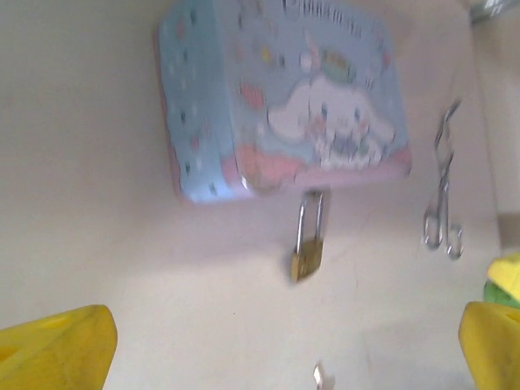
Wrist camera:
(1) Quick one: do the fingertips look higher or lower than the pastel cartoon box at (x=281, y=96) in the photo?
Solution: lower
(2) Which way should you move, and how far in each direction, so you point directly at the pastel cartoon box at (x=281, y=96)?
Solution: 0.2 cm left, then 3.7 cm up
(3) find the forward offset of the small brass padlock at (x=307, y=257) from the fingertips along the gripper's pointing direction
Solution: approx. 14.6 cm
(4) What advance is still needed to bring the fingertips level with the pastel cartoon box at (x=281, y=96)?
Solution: approx. 12.7 cm
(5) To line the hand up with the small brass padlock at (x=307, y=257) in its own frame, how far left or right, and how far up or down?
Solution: 1.7 cm right, then 8.5 cm down
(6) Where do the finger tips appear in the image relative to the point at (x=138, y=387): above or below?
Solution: above
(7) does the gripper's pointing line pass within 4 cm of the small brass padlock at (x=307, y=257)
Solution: nope
